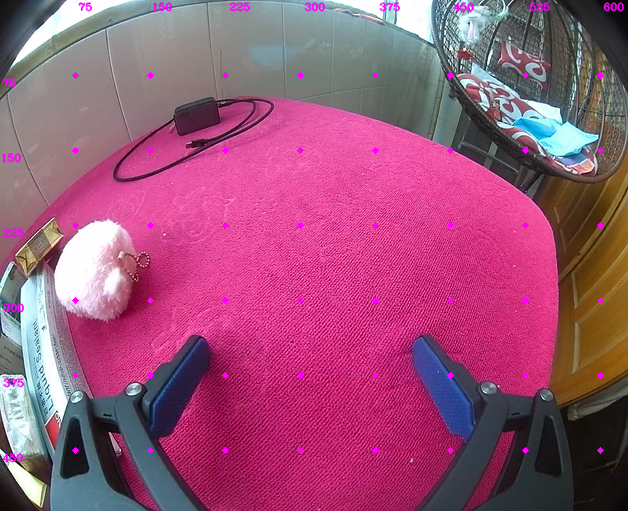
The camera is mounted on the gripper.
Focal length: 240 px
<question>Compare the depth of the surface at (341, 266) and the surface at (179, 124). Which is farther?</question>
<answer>The surface at (179, 124)</answer>
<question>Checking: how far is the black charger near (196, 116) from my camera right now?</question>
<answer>26.6 cm</answer>
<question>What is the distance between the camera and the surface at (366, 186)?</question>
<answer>18.5 cm</answer>
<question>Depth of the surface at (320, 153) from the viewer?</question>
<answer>22.0 cm</answer>
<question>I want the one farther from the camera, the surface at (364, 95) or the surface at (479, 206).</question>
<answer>The surface at (364, 95)</answer>
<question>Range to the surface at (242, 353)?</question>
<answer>10.7 cm</answer>
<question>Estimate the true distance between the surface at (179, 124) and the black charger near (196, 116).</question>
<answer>2.7 cm</answer>
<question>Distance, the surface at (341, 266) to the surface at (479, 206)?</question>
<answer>14.6 cm</answer>
